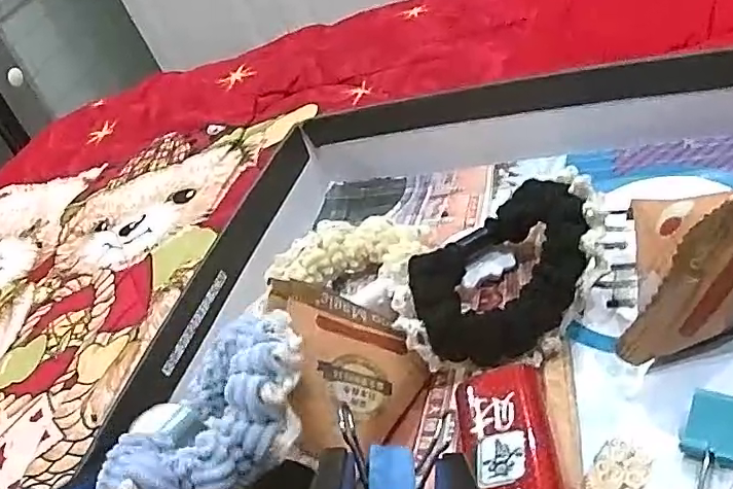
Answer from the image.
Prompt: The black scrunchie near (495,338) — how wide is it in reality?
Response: About 57 mm.

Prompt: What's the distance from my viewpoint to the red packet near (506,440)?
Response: About 195 mm.

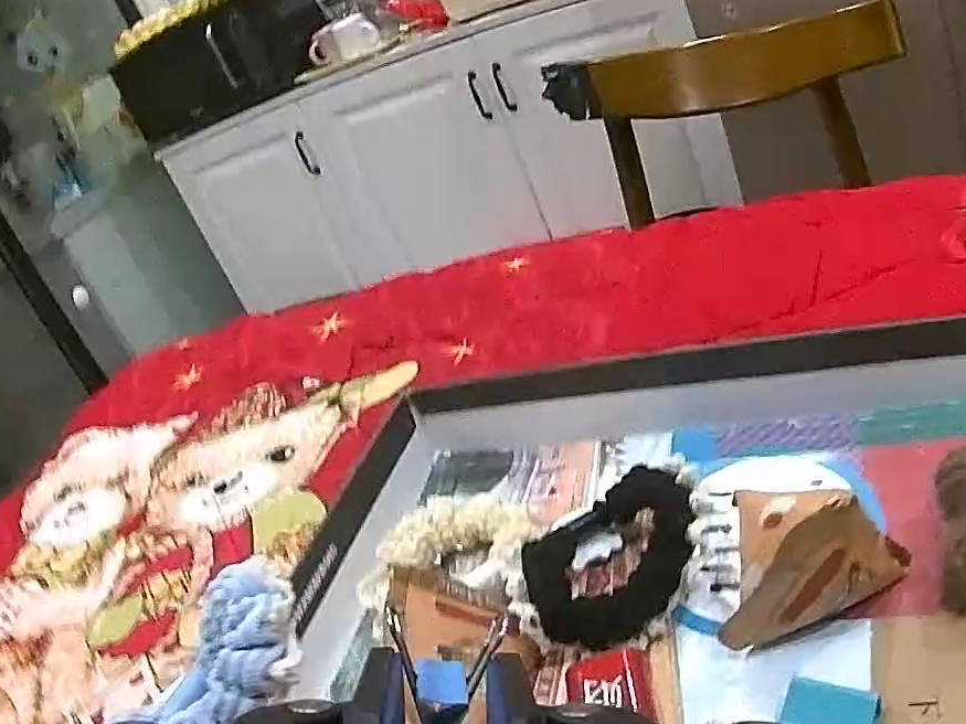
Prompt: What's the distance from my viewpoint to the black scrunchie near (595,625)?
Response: About 245 mm.

